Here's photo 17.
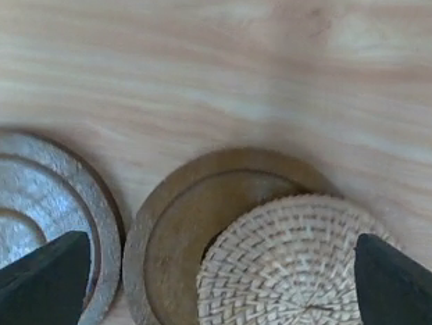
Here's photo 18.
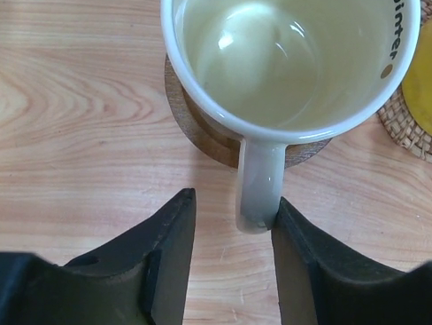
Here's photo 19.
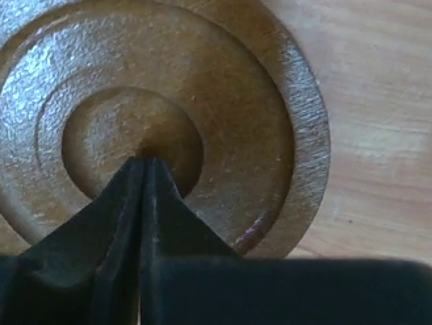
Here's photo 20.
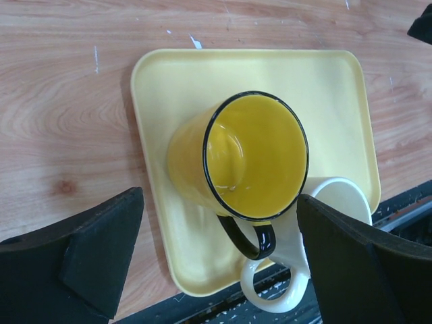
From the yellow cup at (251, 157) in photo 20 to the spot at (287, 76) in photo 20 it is 12.3 cm.
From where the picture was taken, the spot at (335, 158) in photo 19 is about 15.3 cm away.
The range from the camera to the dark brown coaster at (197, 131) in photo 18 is 19.8 cm.
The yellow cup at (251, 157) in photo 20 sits 24.6 cm from the camera.
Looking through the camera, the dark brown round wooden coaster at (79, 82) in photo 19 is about 13.8 cm away.
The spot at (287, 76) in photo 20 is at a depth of 30.4 cm.
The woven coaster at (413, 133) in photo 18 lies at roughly 20.3 cm from the camera.
